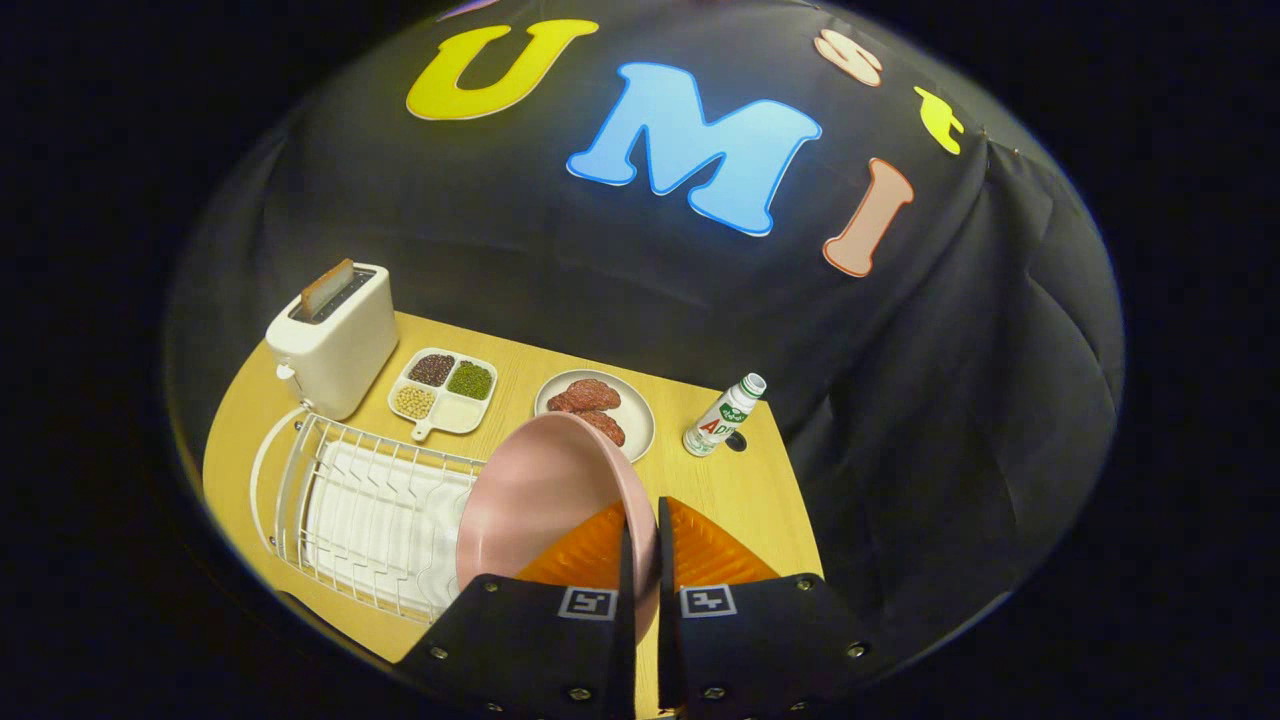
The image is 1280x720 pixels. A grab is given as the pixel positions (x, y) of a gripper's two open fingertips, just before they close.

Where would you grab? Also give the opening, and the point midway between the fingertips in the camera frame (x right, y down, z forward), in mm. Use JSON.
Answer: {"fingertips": [[726, 383], [758, 408]], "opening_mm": 63, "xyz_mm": [137, 38, 462]}

